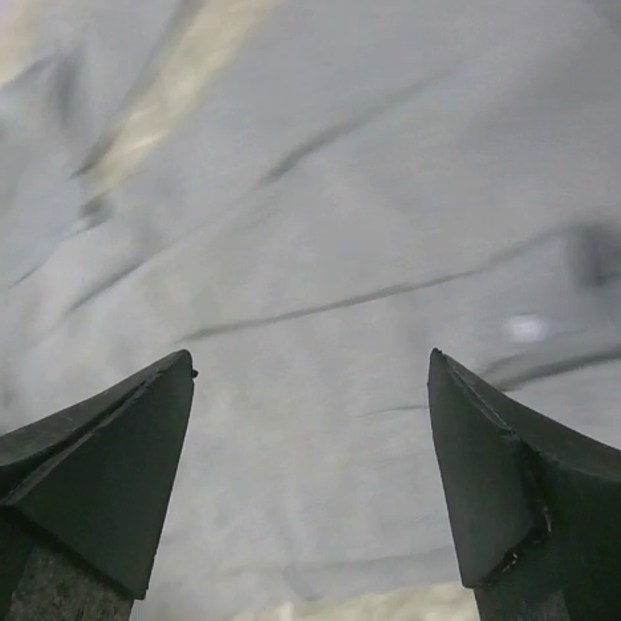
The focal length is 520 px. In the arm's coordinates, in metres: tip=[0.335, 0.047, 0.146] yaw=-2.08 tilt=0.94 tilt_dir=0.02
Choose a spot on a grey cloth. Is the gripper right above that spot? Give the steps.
Grey cloth: pixel (313, 235)
Where the gripper would land: (471, 313)
Offset right in the picture ≈ -0.095 m
Offset up in the picture ≈ 0.039 m
Picture right, in the arm's axes = (cos(yaw), sin(yaw)) = (cos(-2.08), sin(-2.08)) = (-0.487, -0.873)
Picture up, in the arm's axes = (-sin(yaw), cos(yaw)) = (0.873, -0.487)
Move = offset right * picture right + offset up * picture up = -0.095 * (-0.487, -0.873) + 0.039 * (0.873, -0.487) = (0.080, 0.064) m
New position = tip + move = (0.335, 0.047) + (0.080, 0.064) = (0.415, 0.111) m
Length of the move = sqrt(0.080^2 + 0.064^2) = 0.102 m
Lined up (within 0.02 m)? 0.102 >= 0.02, so no
